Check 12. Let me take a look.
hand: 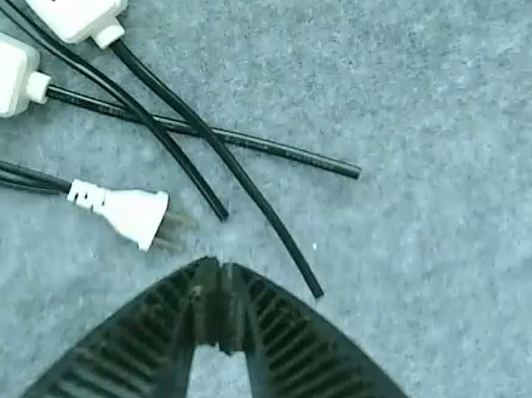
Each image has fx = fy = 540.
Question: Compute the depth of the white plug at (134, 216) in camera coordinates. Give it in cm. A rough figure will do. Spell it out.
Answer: twenty-three centimetres

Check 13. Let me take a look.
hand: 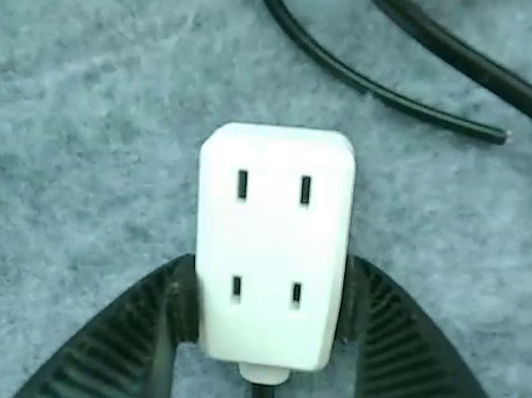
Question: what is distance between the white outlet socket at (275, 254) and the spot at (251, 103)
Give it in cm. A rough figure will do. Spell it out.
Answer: three centimetres

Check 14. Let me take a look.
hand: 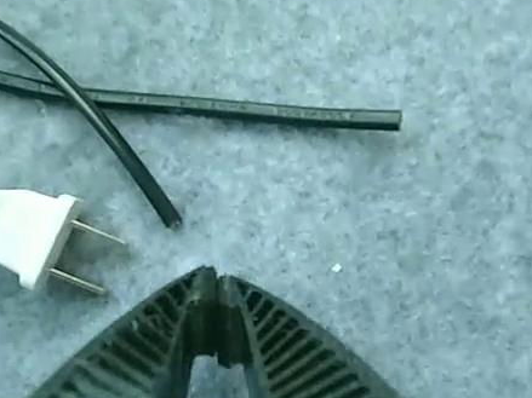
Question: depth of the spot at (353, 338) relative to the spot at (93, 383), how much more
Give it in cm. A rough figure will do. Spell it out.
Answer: five centimetres

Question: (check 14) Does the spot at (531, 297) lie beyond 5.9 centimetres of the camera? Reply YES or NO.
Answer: YES

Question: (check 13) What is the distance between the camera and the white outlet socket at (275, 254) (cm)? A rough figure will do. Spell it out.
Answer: eleven centimetres

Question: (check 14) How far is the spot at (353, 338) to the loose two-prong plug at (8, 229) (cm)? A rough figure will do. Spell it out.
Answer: nine centimetres

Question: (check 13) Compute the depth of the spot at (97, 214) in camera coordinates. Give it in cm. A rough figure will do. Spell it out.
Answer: thirteen centimetres

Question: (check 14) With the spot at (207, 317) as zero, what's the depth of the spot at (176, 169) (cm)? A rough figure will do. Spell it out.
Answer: three centimetres

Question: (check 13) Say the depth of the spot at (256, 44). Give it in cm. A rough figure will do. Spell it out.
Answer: eleven centimetres

